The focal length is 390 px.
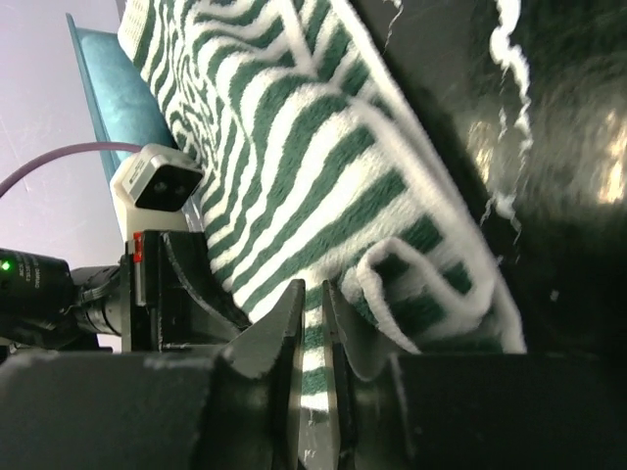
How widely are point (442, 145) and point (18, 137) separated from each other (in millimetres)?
779

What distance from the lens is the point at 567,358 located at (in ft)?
0.112

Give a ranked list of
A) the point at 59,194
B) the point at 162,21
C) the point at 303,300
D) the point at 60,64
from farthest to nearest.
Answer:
the point at 59,194, the point at 60,64, the point at 162,21, the point at 303,300

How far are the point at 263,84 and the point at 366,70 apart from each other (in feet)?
0.125

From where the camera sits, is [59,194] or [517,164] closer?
[517,164]

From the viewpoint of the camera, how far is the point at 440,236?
0.360 feet

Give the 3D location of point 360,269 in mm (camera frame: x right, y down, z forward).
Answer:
(14, 10, 124)

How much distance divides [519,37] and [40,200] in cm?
81.3

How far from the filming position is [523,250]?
0.323 feet

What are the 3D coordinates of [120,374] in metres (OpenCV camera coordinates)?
(-0.017, 0.012, 0.033)

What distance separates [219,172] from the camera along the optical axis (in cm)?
24.2

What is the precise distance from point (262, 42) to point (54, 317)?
243mm

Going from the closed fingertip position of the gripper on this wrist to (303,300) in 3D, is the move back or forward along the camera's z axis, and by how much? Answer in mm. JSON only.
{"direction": "back", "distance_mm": 19}

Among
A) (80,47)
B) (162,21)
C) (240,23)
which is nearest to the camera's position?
(240,23)

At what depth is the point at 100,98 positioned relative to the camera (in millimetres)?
420

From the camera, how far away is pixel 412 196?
0.112 m

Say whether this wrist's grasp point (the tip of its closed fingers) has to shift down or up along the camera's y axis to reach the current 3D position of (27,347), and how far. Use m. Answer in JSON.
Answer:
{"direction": "down", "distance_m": 0.062}

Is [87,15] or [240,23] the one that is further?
[87,15]

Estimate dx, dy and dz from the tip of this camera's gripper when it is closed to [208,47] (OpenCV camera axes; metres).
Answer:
(-0.045, -0.101, 0.013)

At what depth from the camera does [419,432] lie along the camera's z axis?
0.034 meters

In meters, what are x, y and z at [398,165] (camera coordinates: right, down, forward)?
(0.024, -0.022, 0.114)

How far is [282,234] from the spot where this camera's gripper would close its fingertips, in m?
0.033

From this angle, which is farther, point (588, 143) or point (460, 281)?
point (460, 281)

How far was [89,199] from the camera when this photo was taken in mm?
725

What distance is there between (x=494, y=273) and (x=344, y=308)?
0.139 ft

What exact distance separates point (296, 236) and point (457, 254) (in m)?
0.071

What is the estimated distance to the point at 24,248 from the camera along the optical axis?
69.4 centimetres
